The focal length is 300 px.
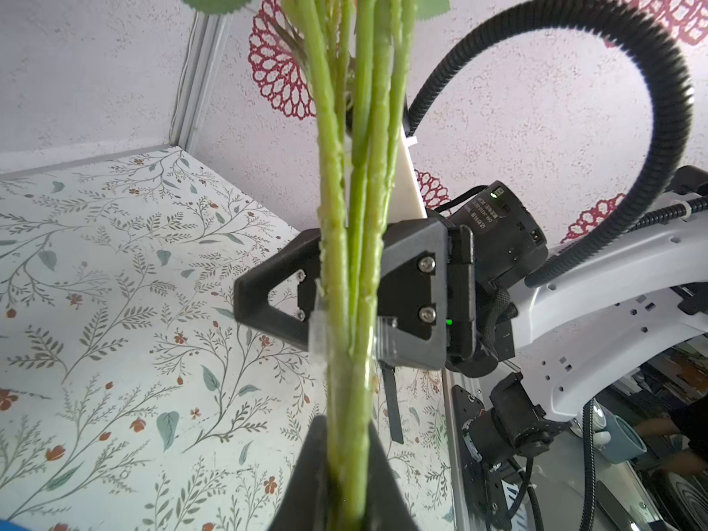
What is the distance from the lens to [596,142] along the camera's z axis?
0.56 meters

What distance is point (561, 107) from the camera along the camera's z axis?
0.54m

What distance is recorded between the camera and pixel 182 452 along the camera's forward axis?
0.899 feet

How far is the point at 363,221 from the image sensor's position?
7.8 centimetres

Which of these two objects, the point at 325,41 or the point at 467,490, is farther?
the point at 467,490

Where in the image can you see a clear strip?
(318, 336)

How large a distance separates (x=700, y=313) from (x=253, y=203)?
67.0cm

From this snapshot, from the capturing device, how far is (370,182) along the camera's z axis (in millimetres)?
78

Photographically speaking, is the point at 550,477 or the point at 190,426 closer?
the point at 190,426

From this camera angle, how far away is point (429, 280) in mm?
141

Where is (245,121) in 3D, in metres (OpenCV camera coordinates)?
(-0.244, -0.303, 0.657)

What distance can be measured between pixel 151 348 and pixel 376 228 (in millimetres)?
347

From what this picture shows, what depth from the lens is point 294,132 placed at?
0.65 metres

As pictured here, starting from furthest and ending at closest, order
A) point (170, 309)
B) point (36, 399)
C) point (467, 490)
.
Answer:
point (467, 490), point (170, 309), point (36, 399)

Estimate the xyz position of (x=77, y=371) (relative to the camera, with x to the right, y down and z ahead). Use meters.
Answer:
(-0.258, 0.093, 0.271)

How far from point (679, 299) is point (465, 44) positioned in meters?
0.36

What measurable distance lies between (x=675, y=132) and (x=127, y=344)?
419 millimetres

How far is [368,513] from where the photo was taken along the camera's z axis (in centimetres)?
6.1
